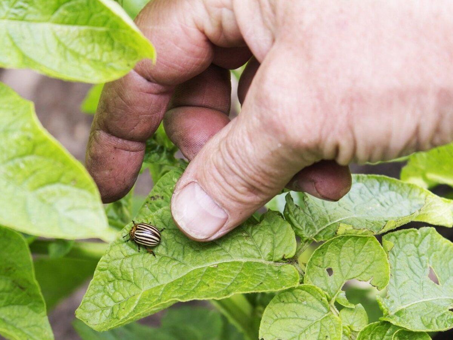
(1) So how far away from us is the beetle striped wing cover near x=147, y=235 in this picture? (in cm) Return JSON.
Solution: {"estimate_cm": 21.7}
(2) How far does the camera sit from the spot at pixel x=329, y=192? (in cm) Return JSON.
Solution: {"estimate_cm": 22.9}
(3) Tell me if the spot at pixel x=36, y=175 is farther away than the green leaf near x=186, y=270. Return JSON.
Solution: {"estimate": false}
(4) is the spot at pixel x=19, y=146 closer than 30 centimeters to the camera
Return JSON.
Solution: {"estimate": true}
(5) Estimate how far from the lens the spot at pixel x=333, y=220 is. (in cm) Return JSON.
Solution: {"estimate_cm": 23.5}
